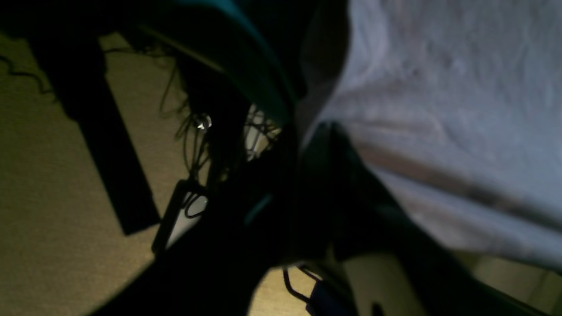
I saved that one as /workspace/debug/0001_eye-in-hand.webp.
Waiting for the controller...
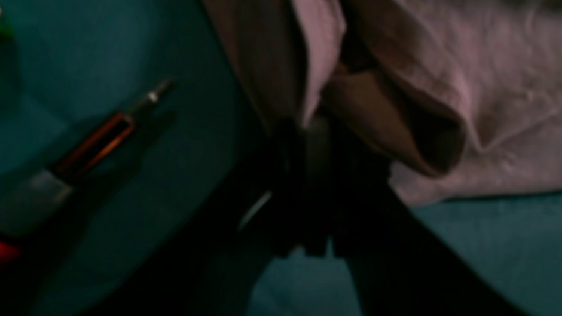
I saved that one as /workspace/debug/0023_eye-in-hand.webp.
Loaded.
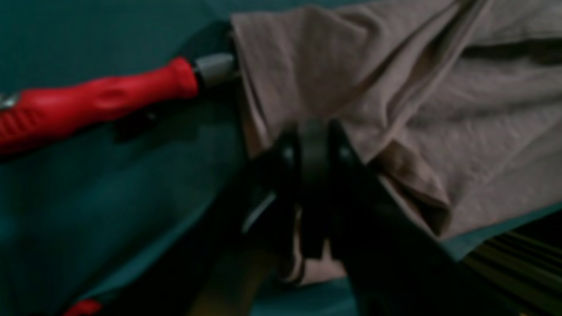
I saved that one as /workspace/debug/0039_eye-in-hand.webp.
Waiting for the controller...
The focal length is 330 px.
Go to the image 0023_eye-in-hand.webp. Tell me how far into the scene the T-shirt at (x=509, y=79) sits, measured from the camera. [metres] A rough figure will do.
0.13 m

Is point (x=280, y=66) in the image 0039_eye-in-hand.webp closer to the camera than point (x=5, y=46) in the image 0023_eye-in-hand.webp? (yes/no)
No

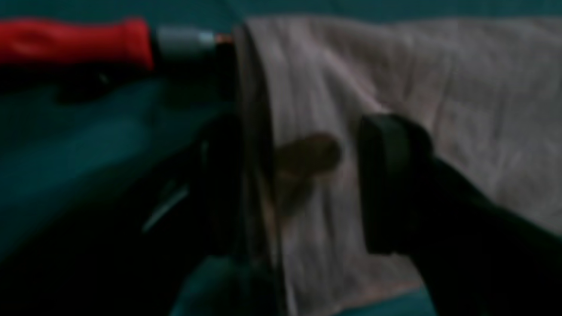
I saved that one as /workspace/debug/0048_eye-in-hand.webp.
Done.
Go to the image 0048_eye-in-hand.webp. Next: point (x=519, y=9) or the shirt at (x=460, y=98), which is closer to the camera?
The shirt at (x=460, y=98)

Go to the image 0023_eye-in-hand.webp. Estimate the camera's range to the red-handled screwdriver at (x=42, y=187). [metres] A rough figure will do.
0.10 m

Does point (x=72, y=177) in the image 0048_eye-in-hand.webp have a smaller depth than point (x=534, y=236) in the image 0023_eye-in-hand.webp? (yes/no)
Yes

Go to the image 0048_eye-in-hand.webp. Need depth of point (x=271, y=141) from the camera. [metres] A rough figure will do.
0.12 m

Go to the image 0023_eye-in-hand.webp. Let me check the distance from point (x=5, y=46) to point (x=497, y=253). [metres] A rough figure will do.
0.20 m

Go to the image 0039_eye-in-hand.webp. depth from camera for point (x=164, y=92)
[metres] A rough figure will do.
0.14 m

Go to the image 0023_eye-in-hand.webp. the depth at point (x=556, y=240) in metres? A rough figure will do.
0.16 m

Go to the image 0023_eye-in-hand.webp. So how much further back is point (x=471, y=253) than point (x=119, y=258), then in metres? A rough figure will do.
0.03 m

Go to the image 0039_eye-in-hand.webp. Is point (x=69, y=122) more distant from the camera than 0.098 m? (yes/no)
Yes

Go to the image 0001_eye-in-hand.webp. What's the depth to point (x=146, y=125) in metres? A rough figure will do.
0.82 m

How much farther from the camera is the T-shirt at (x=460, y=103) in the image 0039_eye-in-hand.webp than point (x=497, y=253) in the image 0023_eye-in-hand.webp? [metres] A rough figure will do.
0.04 m

